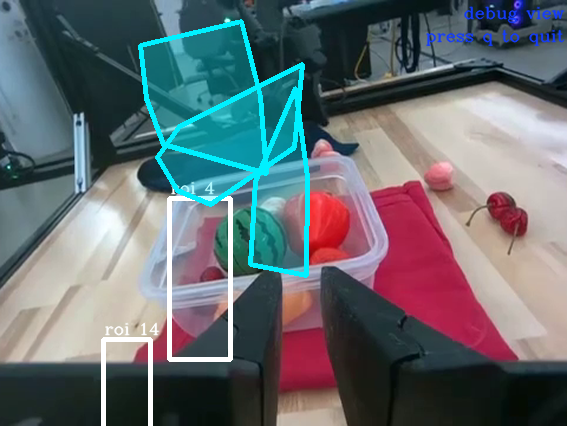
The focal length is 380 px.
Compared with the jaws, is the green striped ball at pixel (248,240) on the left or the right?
left
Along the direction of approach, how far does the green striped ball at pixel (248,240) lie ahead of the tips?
~182 mm
